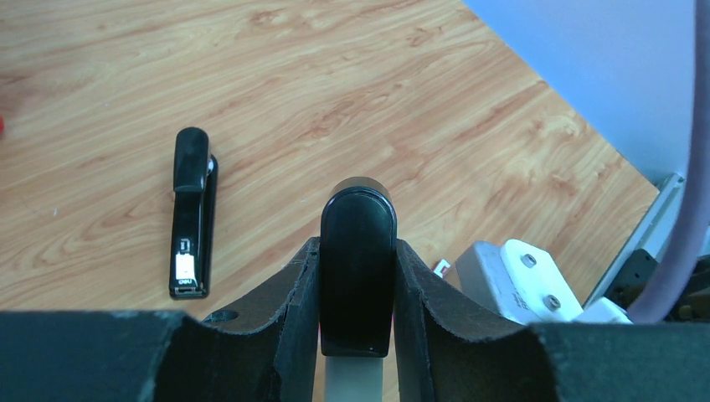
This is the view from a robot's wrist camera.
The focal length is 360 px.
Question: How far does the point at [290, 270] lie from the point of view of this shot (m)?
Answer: Roughly 0.11 m

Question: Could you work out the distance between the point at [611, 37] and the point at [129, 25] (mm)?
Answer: Roughly 686 mm

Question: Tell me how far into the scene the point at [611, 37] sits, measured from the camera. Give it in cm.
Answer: Roughly 56 cm

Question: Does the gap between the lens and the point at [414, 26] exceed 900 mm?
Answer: No

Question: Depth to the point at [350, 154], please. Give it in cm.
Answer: Roughly 44 cm

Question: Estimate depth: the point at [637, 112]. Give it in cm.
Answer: Roughly 59 cm

